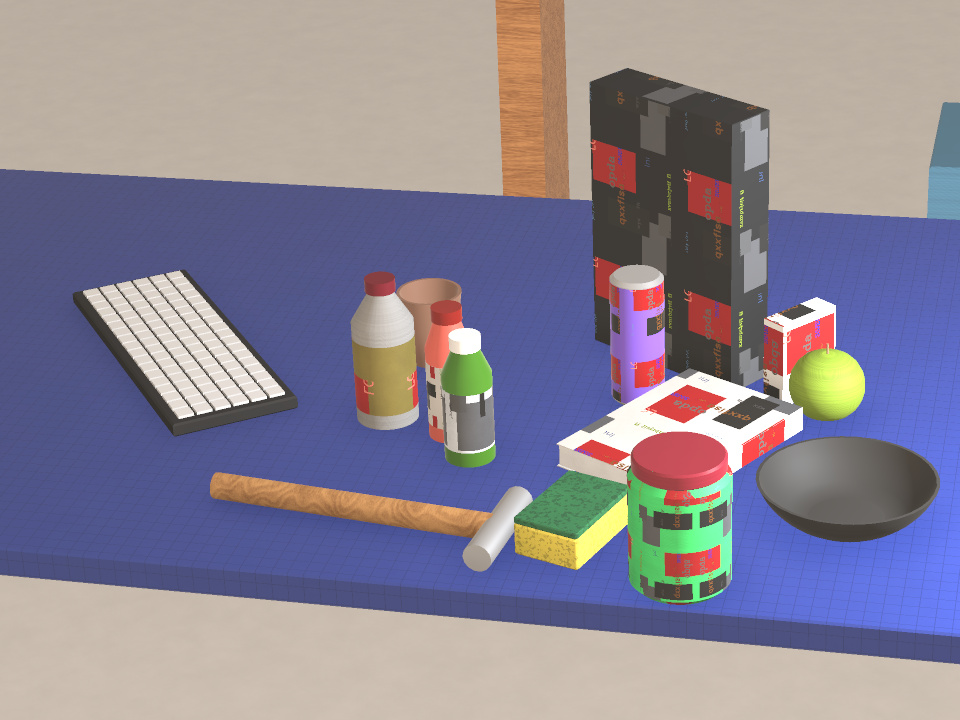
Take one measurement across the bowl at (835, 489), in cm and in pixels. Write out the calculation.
Real span: about 16.0 cm
Endpoints: (758, 489), (939, 489)
Apparent span = 939 - 758 = 181 px
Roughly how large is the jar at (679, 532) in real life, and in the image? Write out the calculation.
Real span: about 14.7 cm
Endpoints: (679, 431), (679, 604)
Apparent span = 604 - 431 = 173 px
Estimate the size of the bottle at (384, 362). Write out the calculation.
Real span: about 15.7 cm
Endpoints: (379, 272), (388, 429)
Apparent span = sqrt((388 - 379)^2 + (429 - 272)^2) = 157 px
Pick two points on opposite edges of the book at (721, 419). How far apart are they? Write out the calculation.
Real span: about 22.4 cm
Endpoints: (572, 434), (802, 411)
Apparent span = sqrt((802 - 572)^2 + (434 - 411)^2) = 231 px
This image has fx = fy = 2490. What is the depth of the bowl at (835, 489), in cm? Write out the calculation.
Distance = focal length * real span / apparent span = 2490 * 16.0 / 181 = 220.1 cm
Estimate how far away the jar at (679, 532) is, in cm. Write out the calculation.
Distance = focal length * real span / apparent span = 2490 * 14.7 / 173 = 211.6 cm
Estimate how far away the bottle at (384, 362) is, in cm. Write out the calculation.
Distance = focal length * real span / apparent span = 2490 * 15.7 / 157 = 249.0 cm
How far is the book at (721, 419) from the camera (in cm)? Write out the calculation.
Distance = focal length * real span / apparent span = 2490 * 22.4 / 231 = 241.5 cm
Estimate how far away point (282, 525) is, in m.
2.277
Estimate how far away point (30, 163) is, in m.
5.619
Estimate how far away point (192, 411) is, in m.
2.453
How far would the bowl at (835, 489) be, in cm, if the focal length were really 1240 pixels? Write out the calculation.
Distance = focal length * real span / apparent span = 1240 * 16.0 / 181 = 109.6 cm
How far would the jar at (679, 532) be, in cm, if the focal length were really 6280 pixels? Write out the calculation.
Distance = focal length * real span / apparent span = 6280 * 14.7 / 173 = 533.6 cm
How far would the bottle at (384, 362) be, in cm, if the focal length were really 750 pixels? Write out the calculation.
Distance = focal length * real span / apparent span = 750 * 15.7 / 157 = 75.0 cm
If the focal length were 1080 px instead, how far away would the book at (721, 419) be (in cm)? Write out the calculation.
Distance = focal length * real span / apparent span = 1080 * 22.4 / 231 = 104.7 cm
